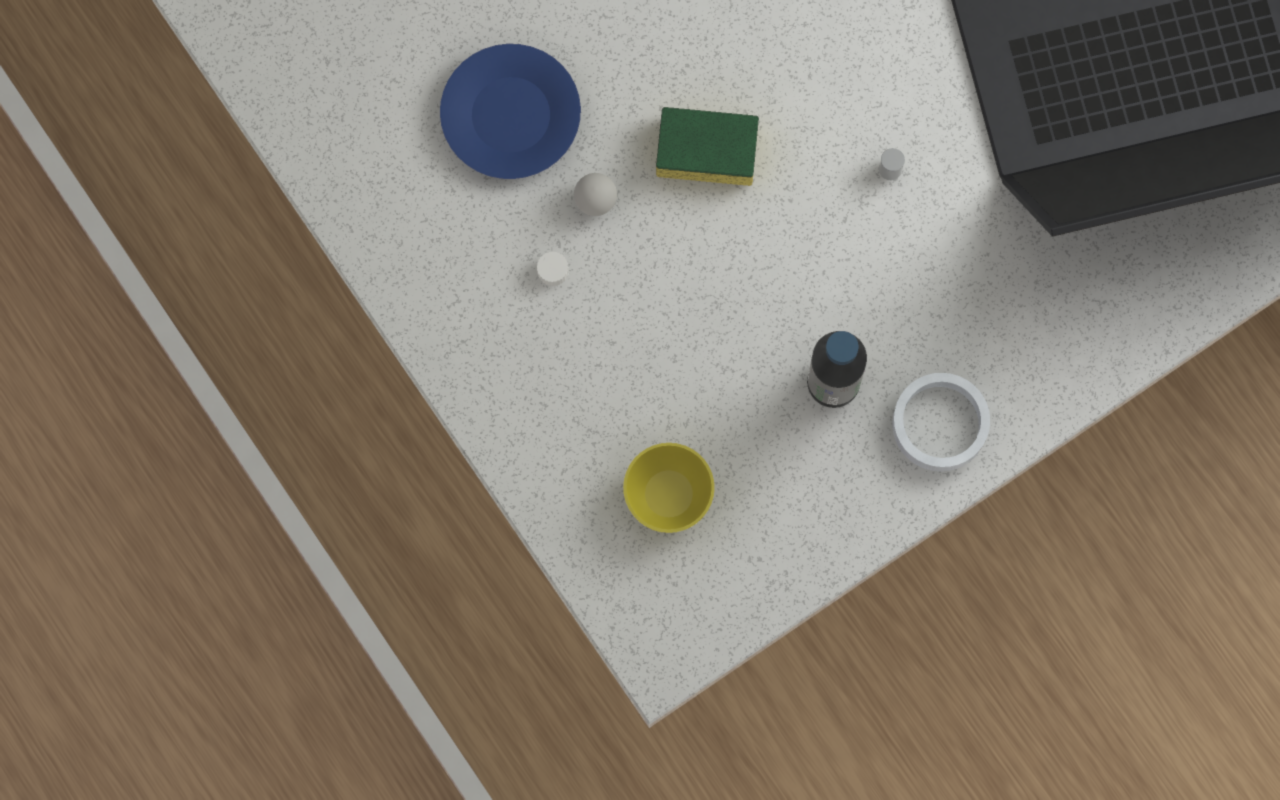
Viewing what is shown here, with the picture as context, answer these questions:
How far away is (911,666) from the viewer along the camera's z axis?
13.188 ft

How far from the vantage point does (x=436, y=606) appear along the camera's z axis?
13.248 ft

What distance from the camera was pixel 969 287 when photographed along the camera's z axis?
326.3cm

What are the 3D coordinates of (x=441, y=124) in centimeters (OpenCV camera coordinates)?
(-19.8, -27.5, 328.3)

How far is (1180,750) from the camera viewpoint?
3997 millimetres

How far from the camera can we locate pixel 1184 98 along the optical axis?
3289 millimetres

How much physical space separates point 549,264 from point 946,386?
1.342 ft

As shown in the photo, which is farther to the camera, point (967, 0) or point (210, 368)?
point (210, 368)

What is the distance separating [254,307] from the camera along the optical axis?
4117 mm

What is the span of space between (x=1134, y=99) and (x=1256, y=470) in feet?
2.986

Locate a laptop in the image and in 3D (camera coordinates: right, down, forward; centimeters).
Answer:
(1125, 102), at (48.5, -29.7, 328.8)

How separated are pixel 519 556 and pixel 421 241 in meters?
0.853

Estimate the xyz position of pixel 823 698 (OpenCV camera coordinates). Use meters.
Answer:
(0.223, 0.364, 4.012)

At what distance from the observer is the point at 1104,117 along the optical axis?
129.33 inches

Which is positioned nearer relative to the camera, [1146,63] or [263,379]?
[1146,63]

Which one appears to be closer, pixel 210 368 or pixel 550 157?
pixel 550 157

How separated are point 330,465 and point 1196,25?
1.299m

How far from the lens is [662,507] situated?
3.215 meters
